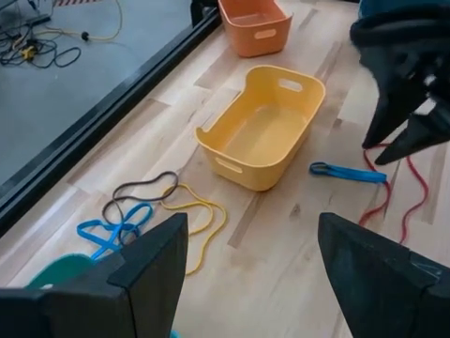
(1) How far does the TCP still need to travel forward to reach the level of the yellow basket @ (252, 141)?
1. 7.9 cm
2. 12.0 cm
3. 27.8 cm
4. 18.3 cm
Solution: 3.
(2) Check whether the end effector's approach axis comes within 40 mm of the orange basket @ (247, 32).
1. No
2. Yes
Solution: 1.
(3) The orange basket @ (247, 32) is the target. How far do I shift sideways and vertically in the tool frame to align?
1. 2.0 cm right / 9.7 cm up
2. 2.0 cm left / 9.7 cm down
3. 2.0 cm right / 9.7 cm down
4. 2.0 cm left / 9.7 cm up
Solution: 1.
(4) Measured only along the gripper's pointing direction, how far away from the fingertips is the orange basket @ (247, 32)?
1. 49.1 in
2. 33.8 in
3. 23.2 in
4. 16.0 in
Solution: 4.
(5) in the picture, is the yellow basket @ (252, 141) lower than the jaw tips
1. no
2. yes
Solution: 1.
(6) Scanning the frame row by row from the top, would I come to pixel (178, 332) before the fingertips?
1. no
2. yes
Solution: 1.
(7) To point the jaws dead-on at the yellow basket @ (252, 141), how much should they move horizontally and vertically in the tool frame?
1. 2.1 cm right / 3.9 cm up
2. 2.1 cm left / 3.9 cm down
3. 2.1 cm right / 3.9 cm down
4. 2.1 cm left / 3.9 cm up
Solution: 3.
